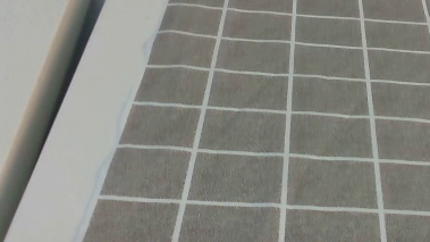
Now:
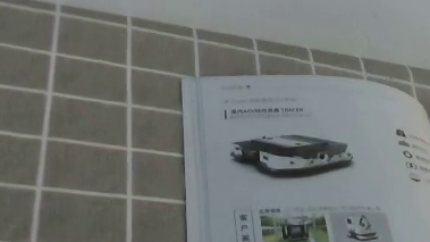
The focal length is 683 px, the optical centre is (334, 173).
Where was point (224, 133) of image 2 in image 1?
out of view
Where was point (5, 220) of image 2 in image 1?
[346, 102]
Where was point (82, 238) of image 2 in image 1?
[411, 112]
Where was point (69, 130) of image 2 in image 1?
[383, 42]
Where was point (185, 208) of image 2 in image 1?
out of view
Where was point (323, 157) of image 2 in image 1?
out of view
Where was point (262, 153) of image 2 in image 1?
out of view
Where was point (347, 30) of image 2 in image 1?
out of view
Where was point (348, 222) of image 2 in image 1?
out of view
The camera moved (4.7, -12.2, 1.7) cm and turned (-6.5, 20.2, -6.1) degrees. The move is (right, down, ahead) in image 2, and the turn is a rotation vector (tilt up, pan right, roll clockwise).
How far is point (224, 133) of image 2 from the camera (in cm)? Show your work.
Match in image 1: out of view, so can't triangulate
Depth ≈ 47.6 cm
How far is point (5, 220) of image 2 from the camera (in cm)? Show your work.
Match in image 1: (346, 102)
Lens distortion: small
Corrected for the turn = (346, 102) rotated by (6.5, -20.2, 6.1) degrees = (107, 4)
Shift in y = 4 − 220 = -216 px
Pixels from centre = 4 − 173 = -169 px
Depth = (focal length × move down − pixels from centre × move ahead) ÷ shift = (683 × (-12.2) − (-169) × 1.7) ÷ (-216) = (-8332.6 − (-287.3)) ÷ (-216) = -8045.3 ÷ (-216) = 37.2 cm
